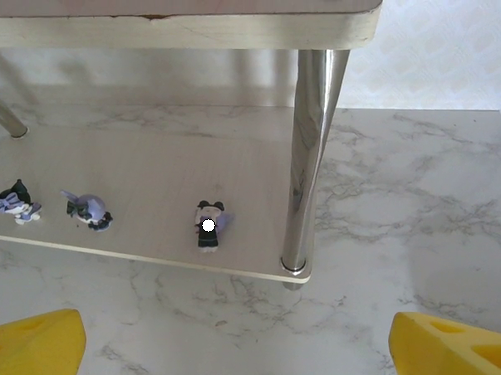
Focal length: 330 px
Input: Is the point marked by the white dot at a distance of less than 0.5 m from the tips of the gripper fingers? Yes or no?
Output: yes
